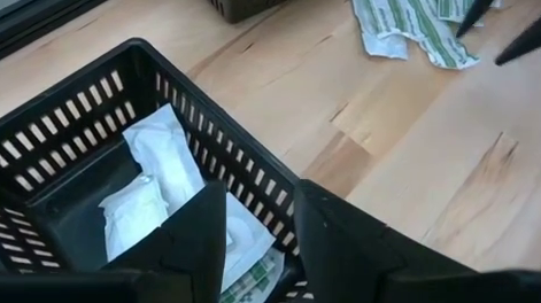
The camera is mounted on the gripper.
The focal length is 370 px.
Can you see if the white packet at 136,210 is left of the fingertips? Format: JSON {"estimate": true}
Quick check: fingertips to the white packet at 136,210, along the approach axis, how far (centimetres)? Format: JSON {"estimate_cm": 6.2}
